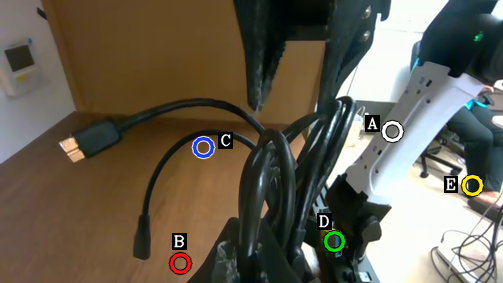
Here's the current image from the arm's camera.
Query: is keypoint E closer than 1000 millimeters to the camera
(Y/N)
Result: N
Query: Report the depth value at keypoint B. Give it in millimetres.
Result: 438 millimeters
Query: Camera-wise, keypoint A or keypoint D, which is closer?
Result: keypoint A
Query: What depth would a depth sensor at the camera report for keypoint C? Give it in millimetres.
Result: 766 millimeters
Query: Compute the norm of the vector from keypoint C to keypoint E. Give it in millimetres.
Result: 2149 millimeters
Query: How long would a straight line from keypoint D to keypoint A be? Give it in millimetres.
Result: 206 millimeters
